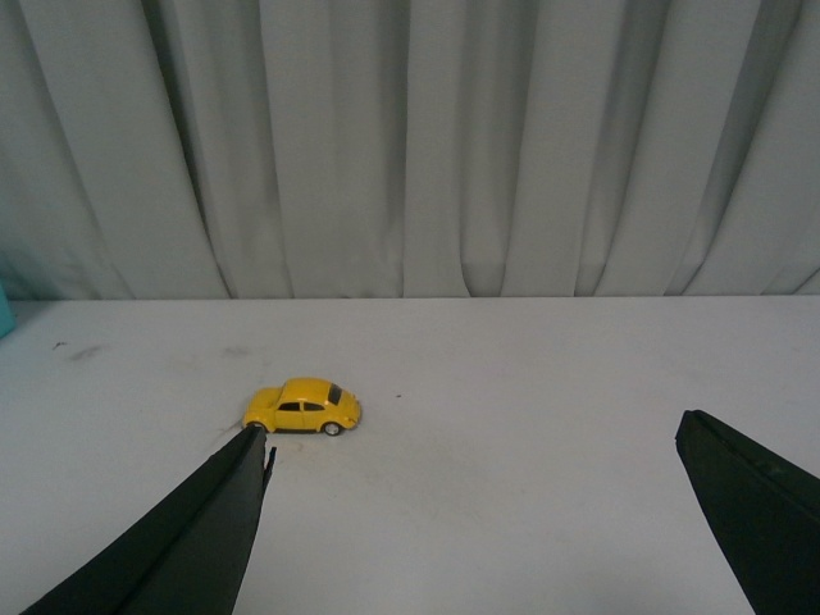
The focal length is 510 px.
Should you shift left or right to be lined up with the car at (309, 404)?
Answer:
left
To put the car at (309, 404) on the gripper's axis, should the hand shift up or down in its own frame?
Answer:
down
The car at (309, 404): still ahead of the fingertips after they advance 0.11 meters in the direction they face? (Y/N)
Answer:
Y
